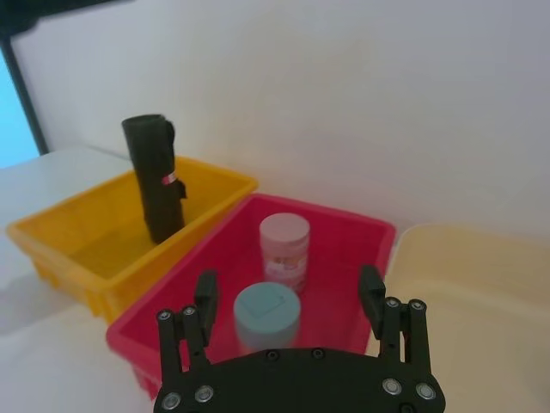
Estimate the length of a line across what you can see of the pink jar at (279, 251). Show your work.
Physical span ≈ 4.4 cm
Opposite edges: (262, 250), (307, 253)
Span in pixels = sqrt((307 - 262)^2 + (253 - 250)^2) = 45 px
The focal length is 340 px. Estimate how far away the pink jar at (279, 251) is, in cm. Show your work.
Depth = focal length * physical span / span in pixels = 340 * 4.4 / 45 = 33.2 cm
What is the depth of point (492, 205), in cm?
37.5
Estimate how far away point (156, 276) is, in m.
0.334
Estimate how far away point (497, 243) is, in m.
0.336
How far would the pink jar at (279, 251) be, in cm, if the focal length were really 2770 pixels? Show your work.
Depth = focal length * physical span / span in pixels = 2770 * 4.4 / 45 = 270.8 cm
